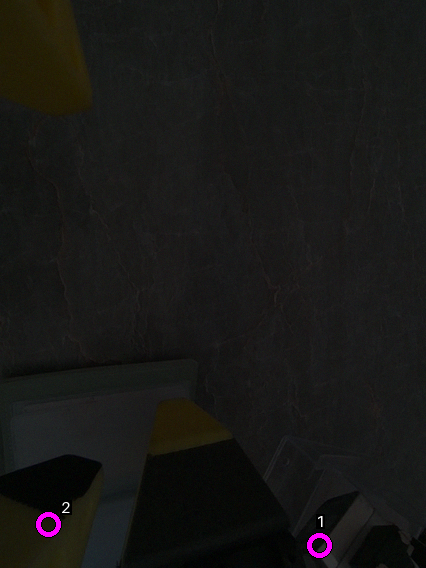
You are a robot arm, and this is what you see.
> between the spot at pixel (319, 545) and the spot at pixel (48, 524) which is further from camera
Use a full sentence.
When the spot at pixel (319, 545) and the spot at pixel (48, 524) are compared by camera distance, the farther is the spot at pixel (319, 545).
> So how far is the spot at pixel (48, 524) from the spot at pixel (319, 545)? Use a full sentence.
The spot at pixel (48, 524) and the spot at pixel (319, 545) are 149 millimeters apart.
